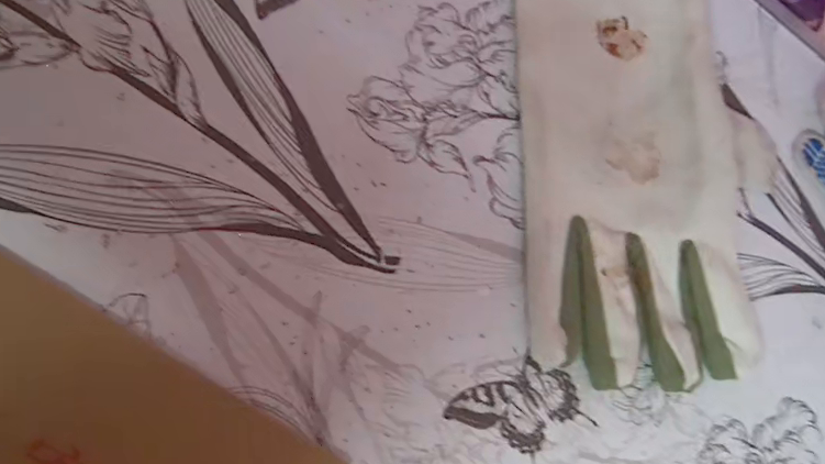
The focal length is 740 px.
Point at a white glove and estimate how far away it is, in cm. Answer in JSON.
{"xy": [628, 125], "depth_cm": 45.0}
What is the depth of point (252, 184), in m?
0.385
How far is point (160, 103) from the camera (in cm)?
37.5
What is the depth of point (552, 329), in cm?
41.7
